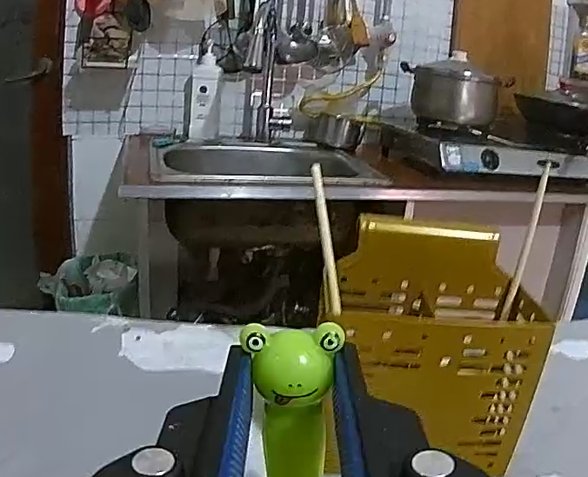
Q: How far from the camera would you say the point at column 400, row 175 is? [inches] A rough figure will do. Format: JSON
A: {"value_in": 49}
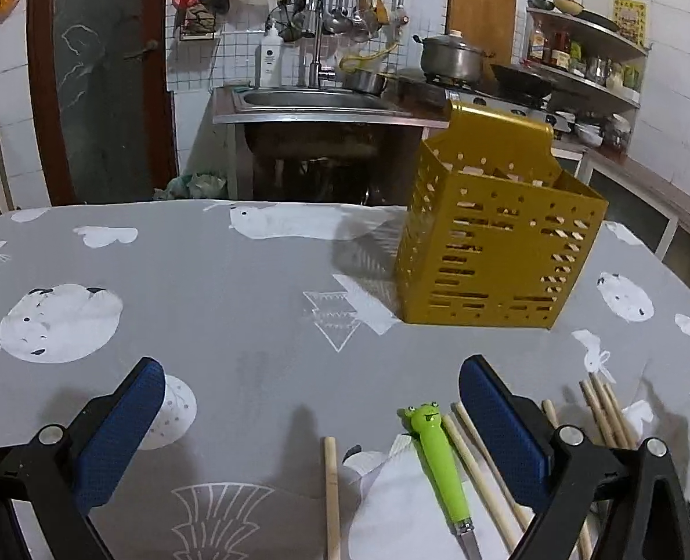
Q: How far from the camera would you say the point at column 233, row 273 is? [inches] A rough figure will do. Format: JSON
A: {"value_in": 12}
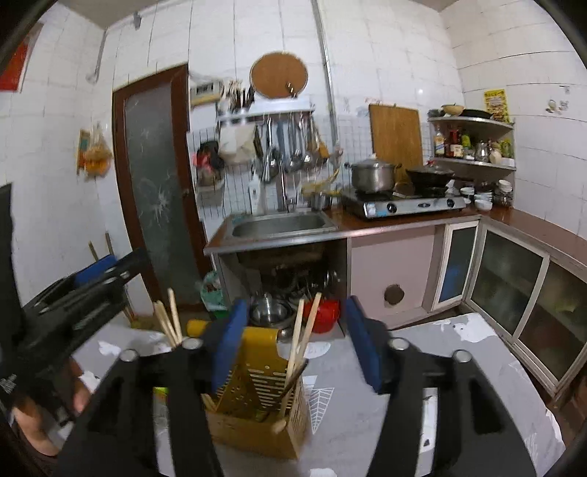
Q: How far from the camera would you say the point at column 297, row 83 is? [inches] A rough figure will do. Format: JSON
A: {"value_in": 46}
